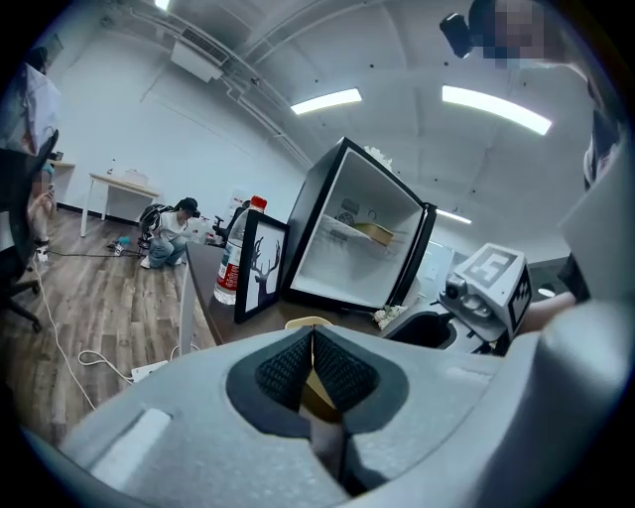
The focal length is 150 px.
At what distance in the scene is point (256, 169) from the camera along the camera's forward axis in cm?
295.1

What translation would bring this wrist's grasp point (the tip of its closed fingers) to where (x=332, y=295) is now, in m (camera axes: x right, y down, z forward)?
(0.053, 0.085, 0.351)

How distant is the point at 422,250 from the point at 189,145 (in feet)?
11.560

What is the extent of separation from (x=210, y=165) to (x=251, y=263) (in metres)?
3.200

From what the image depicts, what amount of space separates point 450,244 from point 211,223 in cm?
629.2

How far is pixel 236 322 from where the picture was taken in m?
0.244

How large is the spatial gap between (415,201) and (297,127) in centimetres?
384.8

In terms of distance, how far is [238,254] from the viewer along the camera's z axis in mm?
265

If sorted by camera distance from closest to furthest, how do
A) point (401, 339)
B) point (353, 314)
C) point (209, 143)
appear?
point (401, 339)
point (353, 314)
point (209, 143)

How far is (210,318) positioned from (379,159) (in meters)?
0.644

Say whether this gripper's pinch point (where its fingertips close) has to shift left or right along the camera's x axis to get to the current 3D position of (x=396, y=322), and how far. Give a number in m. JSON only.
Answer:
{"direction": "right", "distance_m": 0.105}

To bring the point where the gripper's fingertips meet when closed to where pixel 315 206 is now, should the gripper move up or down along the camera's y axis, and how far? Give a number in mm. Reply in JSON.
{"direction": "up", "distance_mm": 168}

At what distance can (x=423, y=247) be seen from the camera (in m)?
0.491

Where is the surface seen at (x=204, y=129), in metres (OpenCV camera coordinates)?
(-2.015, -2.273, 1.942)

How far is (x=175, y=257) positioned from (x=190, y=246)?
60.48 inches

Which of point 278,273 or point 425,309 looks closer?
point 425,309

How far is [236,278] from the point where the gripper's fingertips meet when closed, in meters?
0.226

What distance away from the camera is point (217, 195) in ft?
8.477

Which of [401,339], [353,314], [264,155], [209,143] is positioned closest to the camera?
[401,339]

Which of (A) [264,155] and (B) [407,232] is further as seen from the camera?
(A) [264,155]

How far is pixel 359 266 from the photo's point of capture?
696 millimetres

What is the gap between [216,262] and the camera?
0.451 m

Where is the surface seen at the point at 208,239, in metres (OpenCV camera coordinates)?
(-2.115, -0.244, 2.671)

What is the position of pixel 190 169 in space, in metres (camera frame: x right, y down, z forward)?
(-2.227, -1.492, 2.044)

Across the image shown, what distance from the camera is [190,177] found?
6.912 feet

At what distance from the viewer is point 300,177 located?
368.2 cm

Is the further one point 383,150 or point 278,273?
point 383,150
